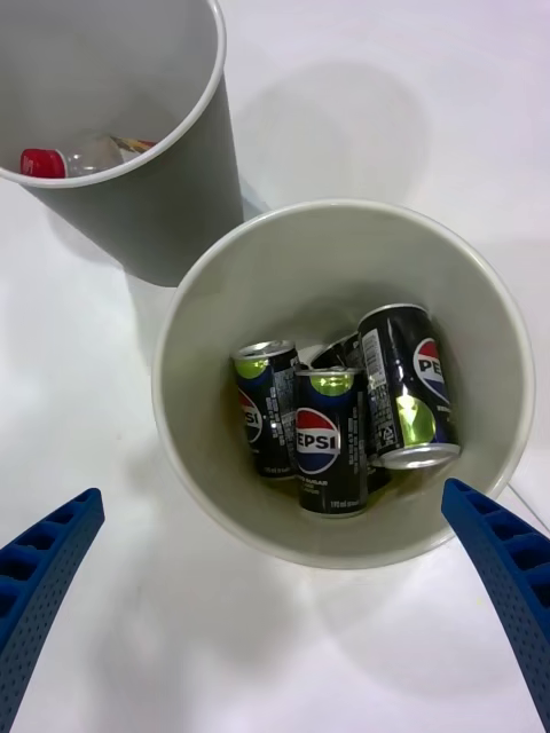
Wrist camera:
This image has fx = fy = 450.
Quick one: depth of the spot at 478,450 (centimeters)? Roughly is fine.
approximately 27cm
Please tell me the depth of the spot at 124,78 as seen from the camera. Use centimeters. Roughly is fine.
approximately 41cm
Are the camera and the can seen at 408,386 separated by more than 20cm?
yes
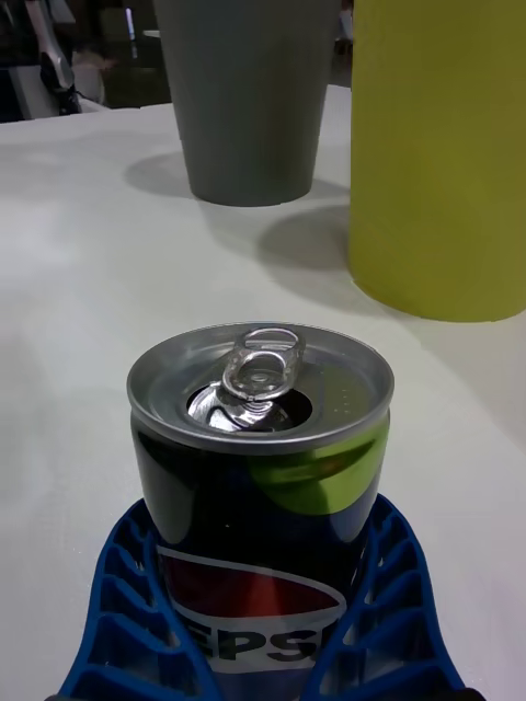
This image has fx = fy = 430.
Quick one: depth of the spot at 71,535 (centimeters)? Roughly is fine.
approximately 19cm
Please tell me the depth of the spot at 256,294 as seen from the camera. Use centimeters. Roughly is fine.
approximately 34cm
Are the camera and the spot at 179,56 separated by more than 60cm?
no
